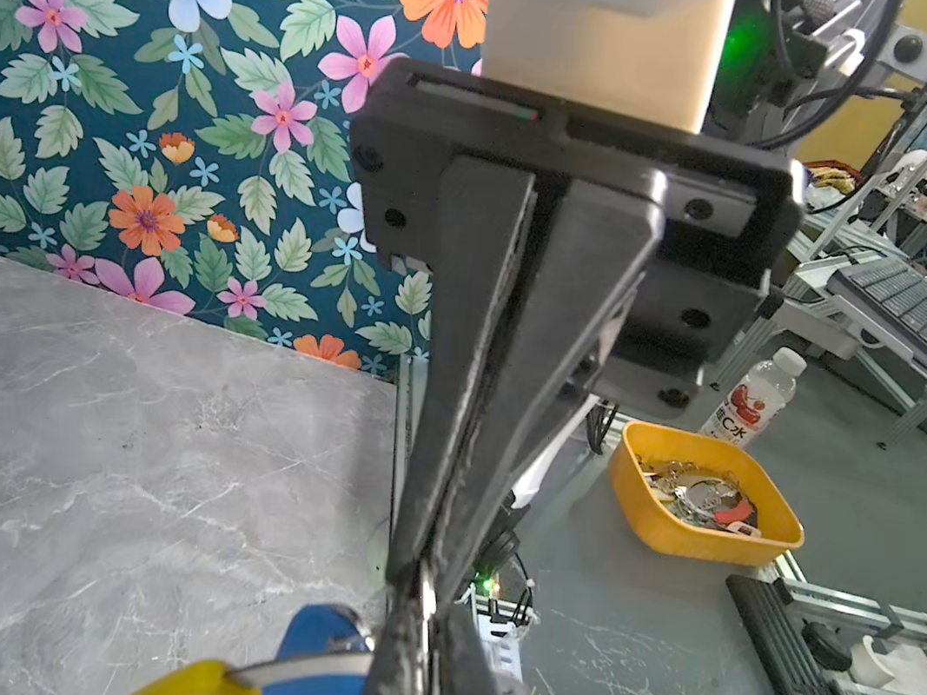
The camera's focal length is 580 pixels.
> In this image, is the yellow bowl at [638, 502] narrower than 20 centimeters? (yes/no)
No.
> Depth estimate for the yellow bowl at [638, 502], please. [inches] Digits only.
28.2
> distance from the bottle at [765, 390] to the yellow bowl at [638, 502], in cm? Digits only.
30.4
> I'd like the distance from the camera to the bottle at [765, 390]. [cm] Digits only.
86.4
